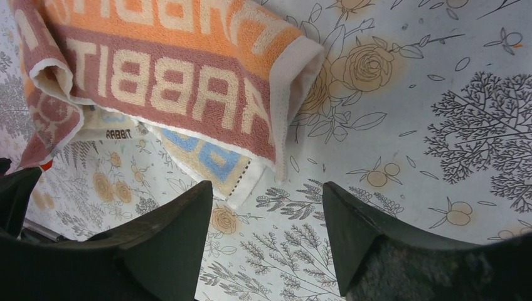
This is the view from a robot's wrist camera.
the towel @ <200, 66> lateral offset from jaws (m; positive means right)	-0.050
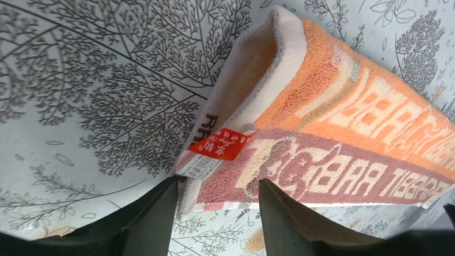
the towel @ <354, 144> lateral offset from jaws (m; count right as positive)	+0.114
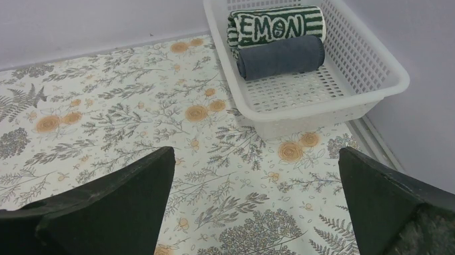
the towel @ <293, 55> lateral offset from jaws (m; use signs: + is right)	+0.065
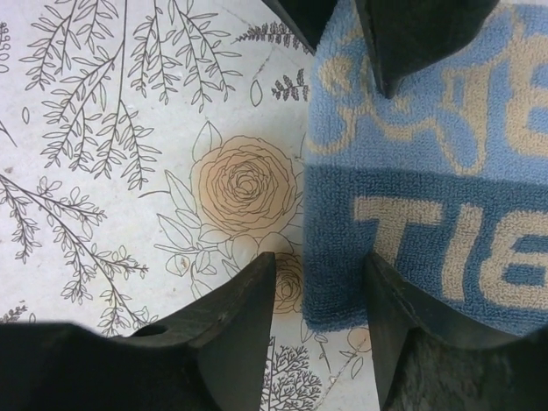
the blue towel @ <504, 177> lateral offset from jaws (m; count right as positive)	+0.069
